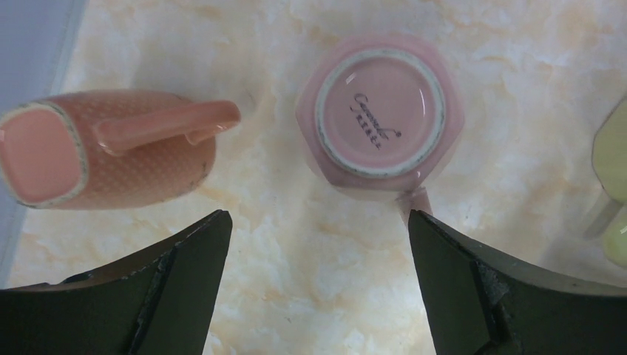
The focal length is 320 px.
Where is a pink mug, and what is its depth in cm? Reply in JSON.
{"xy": [105, 149], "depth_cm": 15.5}
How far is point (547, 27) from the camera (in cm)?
20.3
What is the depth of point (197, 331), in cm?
11.0
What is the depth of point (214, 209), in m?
0.253
